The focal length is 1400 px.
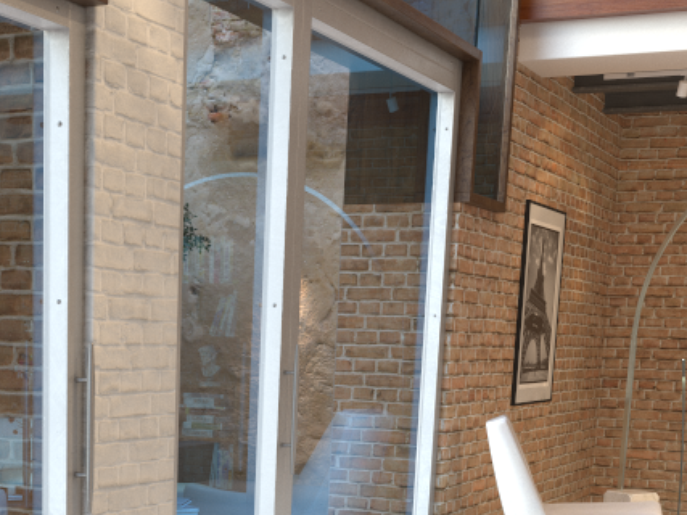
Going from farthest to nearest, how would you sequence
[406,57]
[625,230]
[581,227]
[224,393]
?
[625,230], [581,227], [406,57], [224,393]

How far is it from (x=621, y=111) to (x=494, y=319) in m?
2.70

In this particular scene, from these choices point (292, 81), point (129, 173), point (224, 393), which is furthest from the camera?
point (292, 81)

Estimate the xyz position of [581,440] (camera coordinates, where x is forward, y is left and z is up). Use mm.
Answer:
(10541, -1745, -1321)

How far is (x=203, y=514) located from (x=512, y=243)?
3804 mm

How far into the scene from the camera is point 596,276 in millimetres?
10615

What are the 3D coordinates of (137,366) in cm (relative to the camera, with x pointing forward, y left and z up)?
(450, 65, -33)

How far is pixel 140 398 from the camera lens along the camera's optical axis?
178 inches

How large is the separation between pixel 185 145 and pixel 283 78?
0.78 meters

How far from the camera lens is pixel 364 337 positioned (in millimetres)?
6638

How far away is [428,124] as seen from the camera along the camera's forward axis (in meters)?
7.37

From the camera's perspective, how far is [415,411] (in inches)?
290

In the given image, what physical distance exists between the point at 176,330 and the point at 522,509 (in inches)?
117

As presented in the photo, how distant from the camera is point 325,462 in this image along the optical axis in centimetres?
624

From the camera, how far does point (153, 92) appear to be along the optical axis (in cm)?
460

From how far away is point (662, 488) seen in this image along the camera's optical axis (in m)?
10.8

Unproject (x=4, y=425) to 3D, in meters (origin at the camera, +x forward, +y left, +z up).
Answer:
(3.97, 0.96, -0.45)

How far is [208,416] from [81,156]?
1272mm

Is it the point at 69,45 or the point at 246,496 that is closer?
the point at 69,45

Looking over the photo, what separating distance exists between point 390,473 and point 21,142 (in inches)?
135

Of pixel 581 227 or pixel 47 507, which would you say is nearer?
pixel 47 507

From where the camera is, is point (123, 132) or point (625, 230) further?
point (625, 230)

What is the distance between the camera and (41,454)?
13.6 feet
